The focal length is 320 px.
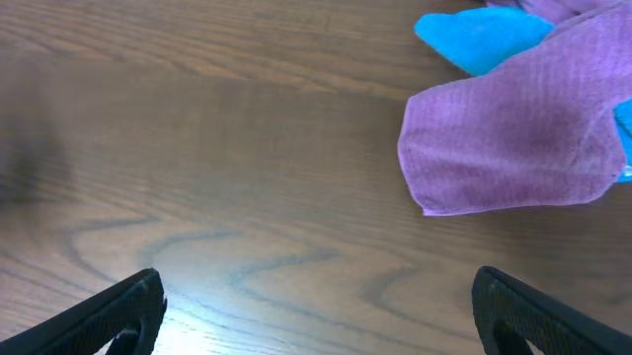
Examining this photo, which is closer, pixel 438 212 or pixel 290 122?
pixel 438 212

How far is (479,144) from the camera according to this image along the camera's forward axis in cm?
30.3

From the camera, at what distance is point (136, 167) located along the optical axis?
0.362 metres

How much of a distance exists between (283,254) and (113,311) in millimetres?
262

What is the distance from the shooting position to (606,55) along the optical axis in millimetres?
247

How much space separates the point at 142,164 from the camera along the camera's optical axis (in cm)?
36.3

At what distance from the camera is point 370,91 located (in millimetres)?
372

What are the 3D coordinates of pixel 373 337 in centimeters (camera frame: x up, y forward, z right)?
(-15.5, 30.4, 5.8)

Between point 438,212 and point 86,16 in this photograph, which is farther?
point 86,16

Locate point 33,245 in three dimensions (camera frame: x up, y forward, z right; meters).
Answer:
(-0.075, 0.345, -0.304)

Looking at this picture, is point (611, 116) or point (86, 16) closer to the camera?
point (611, 116)

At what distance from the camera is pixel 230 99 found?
1.243 ft

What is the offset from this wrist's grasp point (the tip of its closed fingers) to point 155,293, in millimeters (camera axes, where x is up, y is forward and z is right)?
(1, -3, -45)

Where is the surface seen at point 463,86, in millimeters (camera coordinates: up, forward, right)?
(88, 313, 148)

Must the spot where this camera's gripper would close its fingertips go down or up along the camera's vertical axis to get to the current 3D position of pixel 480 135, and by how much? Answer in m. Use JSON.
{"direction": "up", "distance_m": 0.074}

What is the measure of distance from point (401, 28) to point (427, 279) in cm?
29.5

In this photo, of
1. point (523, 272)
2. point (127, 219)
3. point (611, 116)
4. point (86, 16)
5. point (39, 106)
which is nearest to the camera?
point (611, 116)

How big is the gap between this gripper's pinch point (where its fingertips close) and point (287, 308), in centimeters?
24.2

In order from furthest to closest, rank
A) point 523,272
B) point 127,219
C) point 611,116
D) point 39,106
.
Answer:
point 39,106, point 127,219, point 523,272, point 611,116

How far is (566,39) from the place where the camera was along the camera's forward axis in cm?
25.9

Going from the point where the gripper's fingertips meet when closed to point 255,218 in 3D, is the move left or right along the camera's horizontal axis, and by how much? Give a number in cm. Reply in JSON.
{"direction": "left", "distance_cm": 6.1}

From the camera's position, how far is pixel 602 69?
249 mm

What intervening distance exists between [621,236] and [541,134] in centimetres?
15.1

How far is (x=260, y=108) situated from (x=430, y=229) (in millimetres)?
229

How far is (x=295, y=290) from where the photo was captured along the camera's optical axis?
319mm

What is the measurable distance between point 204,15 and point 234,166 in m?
0.212

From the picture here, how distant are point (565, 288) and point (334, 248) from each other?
22.5 cm
